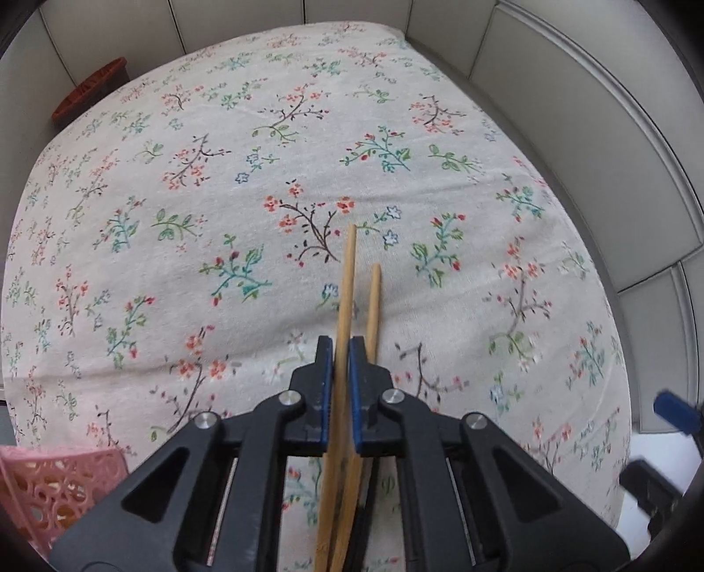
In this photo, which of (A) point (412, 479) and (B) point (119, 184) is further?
(B) point (119, 184)

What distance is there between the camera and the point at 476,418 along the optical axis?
64mm

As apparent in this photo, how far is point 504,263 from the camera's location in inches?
5.79

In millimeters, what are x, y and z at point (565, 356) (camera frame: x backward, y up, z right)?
(-126, -52, 148)

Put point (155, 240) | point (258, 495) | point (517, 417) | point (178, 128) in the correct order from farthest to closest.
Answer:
point (178, 128) > point (155, 240) > point (517, 417) > point (258, 495)

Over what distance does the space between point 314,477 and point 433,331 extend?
0.10m

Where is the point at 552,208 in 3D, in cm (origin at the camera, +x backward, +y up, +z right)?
(-16.4, 5.6, 17.3)

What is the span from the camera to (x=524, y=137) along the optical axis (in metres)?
0.53

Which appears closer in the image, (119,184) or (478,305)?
(478,305)

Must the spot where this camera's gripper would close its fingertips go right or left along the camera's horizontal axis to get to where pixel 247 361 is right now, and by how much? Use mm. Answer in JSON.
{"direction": "left", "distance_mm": 48}

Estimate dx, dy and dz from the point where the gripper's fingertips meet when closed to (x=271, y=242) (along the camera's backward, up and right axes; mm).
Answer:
(-18, 54, -39)

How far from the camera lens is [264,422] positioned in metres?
0.07

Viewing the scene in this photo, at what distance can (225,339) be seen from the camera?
131 mm

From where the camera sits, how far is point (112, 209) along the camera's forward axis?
154mm

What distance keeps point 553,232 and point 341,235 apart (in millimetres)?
160

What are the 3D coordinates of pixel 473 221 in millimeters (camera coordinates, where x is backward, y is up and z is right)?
(-157, 36, 85)

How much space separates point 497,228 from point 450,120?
0.11 metres

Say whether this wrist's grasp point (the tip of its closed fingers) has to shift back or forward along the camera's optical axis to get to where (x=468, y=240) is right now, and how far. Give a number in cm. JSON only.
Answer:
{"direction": "forward", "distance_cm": 2.2}

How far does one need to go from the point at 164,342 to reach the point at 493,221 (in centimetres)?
21.8

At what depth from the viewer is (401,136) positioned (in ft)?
0.59

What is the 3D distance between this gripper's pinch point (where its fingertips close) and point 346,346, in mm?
8

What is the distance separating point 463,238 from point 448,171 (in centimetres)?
5.3

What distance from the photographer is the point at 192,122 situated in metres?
0.18

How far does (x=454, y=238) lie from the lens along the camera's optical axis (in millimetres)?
153

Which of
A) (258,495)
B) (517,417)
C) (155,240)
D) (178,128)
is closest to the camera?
(258,495)

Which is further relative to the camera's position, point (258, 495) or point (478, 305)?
point (478, 305)

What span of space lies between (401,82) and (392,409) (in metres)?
0.26
